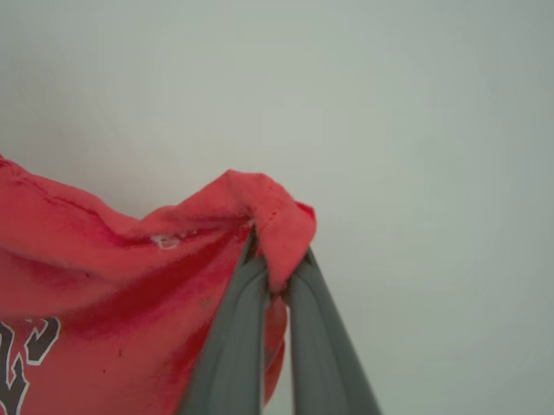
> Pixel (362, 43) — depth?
approx. 11in
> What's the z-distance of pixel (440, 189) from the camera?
approx. 12in
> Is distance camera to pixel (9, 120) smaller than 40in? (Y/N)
Y
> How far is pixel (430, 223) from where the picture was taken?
approx. 13in
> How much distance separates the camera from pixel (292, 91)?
approx. 12in
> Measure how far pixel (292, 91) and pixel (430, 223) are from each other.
approx. 8in
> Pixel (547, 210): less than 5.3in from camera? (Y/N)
N
